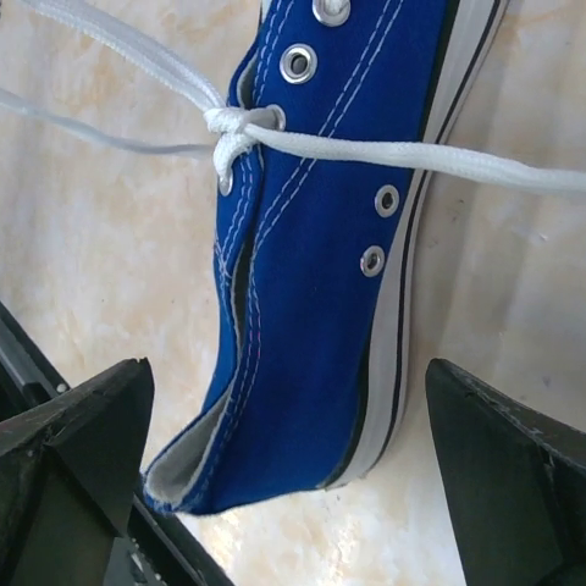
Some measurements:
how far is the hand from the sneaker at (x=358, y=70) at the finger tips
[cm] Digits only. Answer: 8.2
